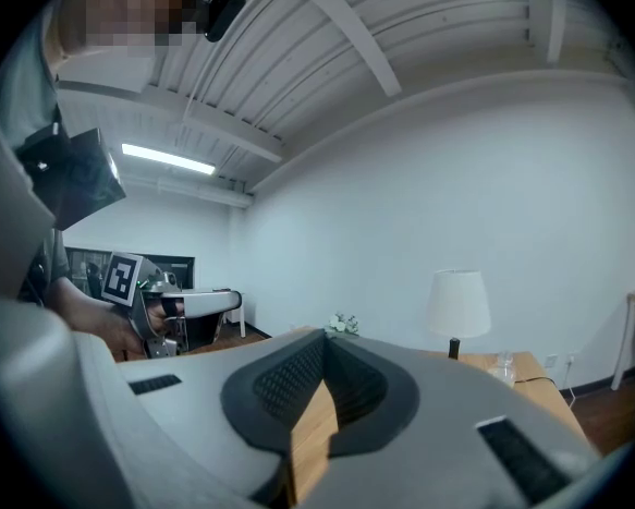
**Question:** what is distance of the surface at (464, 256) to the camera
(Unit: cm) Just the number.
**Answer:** 68.7

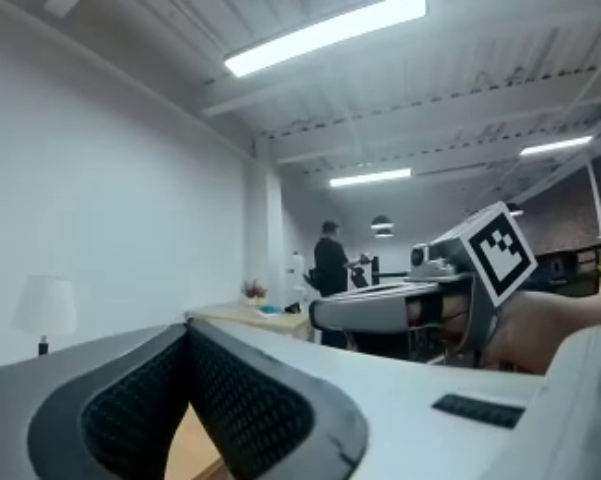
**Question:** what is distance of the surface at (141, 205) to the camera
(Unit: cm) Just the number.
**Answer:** 147.5

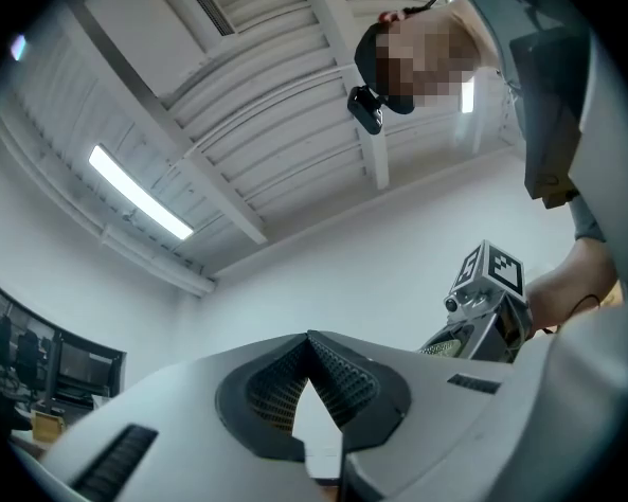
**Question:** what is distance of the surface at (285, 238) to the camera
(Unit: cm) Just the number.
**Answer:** 162.3

